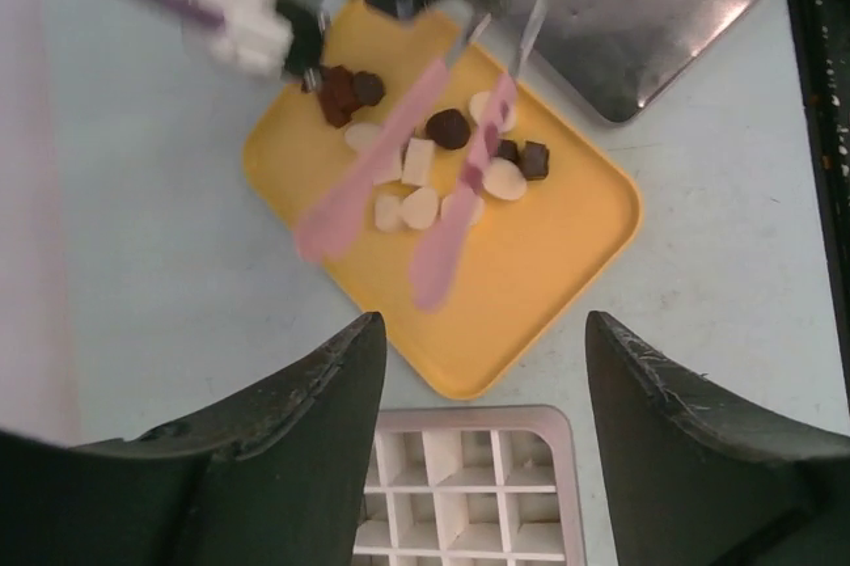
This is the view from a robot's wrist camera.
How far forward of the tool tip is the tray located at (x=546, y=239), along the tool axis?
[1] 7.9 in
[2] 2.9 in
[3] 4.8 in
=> [1] 7.9 in
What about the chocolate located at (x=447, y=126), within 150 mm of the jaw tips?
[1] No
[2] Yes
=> [1] No
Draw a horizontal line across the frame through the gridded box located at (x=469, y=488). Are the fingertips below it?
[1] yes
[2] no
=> [2] no
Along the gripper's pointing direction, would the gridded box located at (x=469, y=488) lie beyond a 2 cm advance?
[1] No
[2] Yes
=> [2] Yes
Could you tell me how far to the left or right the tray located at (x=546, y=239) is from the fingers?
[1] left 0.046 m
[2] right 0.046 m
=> [2] right 0.046 m
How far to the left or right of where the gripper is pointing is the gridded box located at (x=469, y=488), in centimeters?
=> Left 1.3 cm
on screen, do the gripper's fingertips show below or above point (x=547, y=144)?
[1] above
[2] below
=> [2] below
